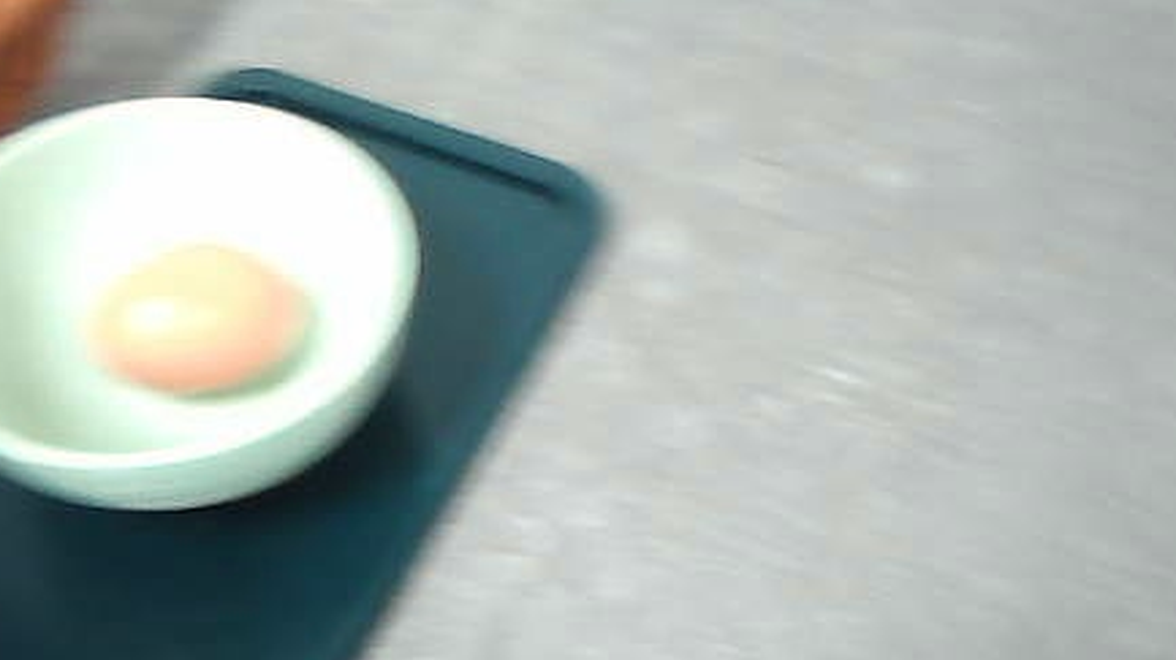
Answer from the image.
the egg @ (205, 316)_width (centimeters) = 6.2
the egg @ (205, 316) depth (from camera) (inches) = 14.3
